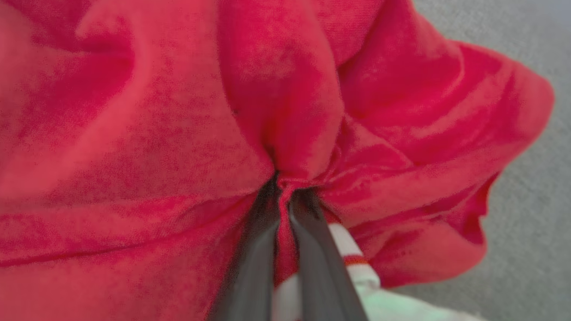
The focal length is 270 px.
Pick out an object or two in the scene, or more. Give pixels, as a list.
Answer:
- red garment (152, 132)

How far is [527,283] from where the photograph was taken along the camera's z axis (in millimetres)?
108

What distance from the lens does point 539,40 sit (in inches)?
5.21

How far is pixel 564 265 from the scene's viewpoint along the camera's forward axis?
4.41 inches

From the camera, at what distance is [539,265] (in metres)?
0.110

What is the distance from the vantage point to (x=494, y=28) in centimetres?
12.9

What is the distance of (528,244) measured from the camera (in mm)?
108

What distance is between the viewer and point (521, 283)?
4.23 inches

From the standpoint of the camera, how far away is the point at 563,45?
0.133 m

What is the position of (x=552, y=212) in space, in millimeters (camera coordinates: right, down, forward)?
(117, 23, 113)

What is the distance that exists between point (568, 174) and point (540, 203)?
0.078 feet

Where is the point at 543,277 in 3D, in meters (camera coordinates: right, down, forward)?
(0.111, 0.050, 0.110)
